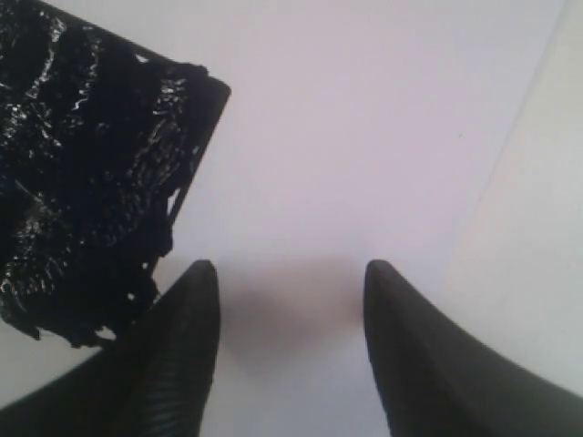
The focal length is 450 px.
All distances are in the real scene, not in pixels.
How far is point (x=266, y=330) away from point (x=408, y=21)? 10.5 centimetres
What's the camera depth reading for point (x=250, y=378)? 13.4 centimetres
Please tell me the depth of point (x=432, y=239) as seen from the camera. 13.9 centimetres
Looking at this photo, what's the depth of point (x=187, y=42)? 13.7 centimetres
What's the z-distance of point (x=266, y=330) from the camera? 13.5 centimetres
